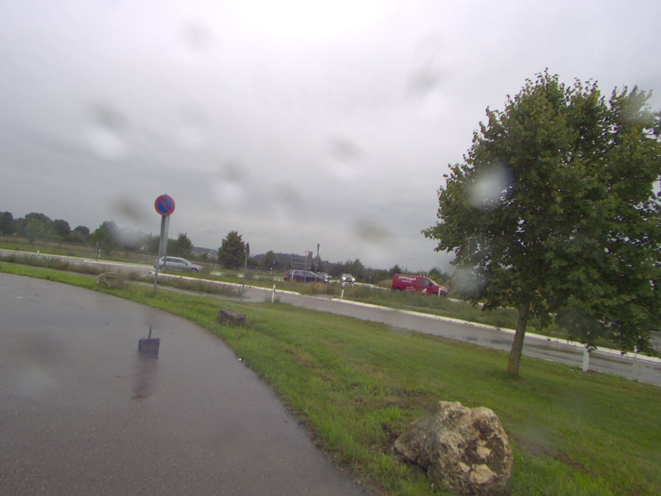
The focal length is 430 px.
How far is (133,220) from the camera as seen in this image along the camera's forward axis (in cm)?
1187

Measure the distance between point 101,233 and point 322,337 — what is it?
53138 millimetres

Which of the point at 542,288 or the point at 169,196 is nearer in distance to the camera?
the point at 542,288

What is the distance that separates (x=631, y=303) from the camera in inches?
306

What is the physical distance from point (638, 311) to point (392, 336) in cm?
873

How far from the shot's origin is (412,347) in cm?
1206

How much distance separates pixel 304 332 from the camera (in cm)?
842

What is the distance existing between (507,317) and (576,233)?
19.3 m

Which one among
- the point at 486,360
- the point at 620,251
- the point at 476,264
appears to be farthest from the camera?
the point at 486,360

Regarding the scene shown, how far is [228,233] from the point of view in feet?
202

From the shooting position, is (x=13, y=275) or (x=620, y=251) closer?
(x=620, y=251)

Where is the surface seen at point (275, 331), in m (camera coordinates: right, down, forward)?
(-1.07, 1.55, 8.27)

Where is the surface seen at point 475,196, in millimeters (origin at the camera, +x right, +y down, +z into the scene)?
(2838, -970, 8762)

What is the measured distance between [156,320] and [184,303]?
8.50 ft

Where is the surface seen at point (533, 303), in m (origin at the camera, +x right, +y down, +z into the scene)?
(3.59, 0.96, 7.90)

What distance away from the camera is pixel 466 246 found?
8811 millimetres

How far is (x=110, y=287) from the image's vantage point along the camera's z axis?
12.2 metres

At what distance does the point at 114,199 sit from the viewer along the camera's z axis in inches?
454

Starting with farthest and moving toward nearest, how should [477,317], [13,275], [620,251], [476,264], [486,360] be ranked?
1. [477,317]
2. [13,275]
3. [486,360]
4. [476,264]
5. [620,251]

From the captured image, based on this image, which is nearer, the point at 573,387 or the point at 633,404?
the point at 633,404

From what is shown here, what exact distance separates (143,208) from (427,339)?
35.7ft

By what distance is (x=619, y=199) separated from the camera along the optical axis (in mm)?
7526

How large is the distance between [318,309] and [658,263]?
17.8 metres
